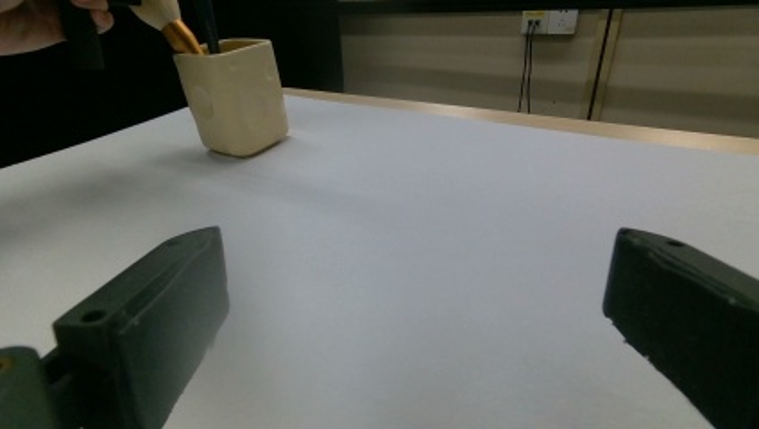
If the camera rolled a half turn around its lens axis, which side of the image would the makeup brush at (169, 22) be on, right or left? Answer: Right.
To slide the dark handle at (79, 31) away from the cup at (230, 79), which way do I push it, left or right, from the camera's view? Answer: Left.
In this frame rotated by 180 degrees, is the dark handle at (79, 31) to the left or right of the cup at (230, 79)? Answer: Right.
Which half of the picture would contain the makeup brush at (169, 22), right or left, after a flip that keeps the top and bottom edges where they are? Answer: Right.
